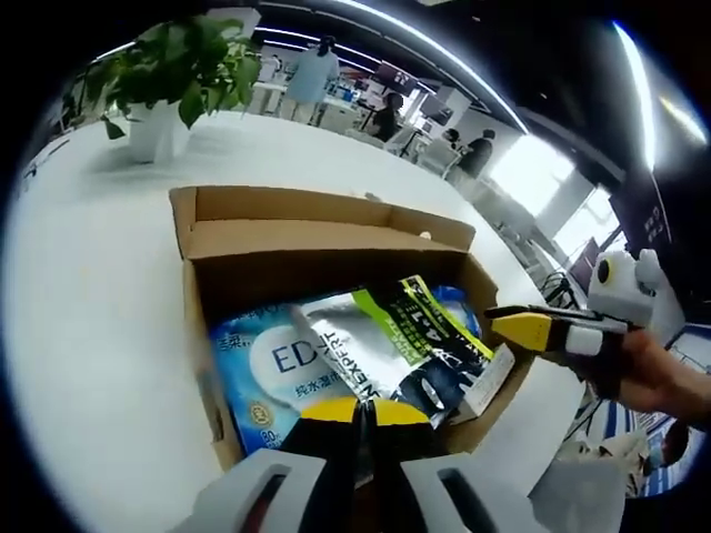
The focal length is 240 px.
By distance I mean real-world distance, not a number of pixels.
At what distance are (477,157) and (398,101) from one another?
52.63 inches

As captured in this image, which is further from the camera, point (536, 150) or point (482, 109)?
point (482, 109)

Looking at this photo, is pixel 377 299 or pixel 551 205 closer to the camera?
pixel 377 299

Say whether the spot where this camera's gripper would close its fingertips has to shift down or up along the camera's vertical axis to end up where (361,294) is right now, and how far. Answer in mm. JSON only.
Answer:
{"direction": "up", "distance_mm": 46}

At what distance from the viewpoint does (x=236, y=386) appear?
117mm

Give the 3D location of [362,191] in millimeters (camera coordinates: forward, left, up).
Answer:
(472, 7, 210)

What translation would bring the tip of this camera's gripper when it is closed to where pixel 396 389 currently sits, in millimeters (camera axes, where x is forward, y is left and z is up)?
(5, -20, -9)

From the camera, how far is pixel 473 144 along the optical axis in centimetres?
254.7

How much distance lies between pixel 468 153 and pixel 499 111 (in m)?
2.573

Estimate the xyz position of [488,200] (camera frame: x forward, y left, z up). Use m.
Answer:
(3.831, -2.347, 1.712)

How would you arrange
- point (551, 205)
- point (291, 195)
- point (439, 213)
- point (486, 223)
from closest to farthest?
point (291, 195), point (439, 213), point (486, 223), point (551, 205)

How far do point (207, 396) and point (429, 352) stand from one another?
14.2 centimetres

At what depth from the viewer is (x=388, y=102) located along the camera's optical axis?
1.995m

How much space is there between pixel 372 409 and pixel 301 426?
0.114ft

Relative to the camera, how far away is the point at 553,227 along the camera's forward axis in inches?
120.84

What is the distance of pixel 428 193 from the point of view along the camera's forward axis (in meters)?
0.715

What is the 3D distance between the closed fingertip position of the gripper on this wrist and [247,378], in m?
0.072

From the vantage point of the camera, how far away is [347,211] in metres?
0.319

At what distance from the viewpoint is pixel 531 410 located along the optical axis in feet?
0.891

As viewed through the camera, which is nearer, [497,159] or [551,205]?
[551,205]

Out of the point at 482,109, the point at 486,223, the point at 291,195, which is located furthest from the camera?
the point at 482,109

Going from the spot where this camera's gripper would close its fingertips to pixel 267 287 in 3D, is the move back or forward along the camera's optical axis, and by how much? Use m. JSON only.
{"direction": "forward", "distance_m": 0.023}

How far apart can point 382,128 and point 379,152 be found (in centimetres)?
173.9

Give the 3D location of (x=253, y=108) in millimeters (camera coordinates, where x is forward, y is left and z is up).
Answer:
(1899, 1323, 2137)

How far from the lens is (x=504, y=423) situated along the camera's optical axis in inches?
9.16

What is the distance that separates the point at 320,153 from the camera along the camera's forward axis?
1.771 feet

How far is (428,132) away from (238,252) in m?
3.840
